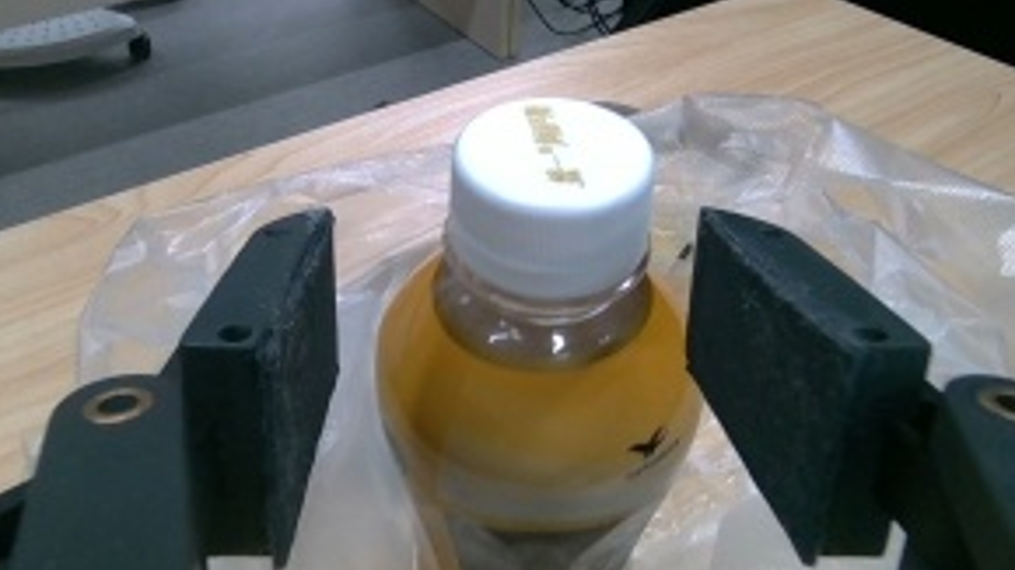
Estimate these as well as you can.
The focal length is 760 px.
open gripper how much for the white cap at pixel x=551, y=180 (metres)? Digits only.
0.03
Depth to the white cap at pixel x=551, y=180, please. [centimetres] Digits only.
10
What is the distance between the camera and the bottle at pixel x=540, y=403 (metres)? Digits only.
0.12
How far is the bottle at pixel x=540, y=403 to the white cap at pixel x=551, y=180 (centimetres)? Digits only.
4
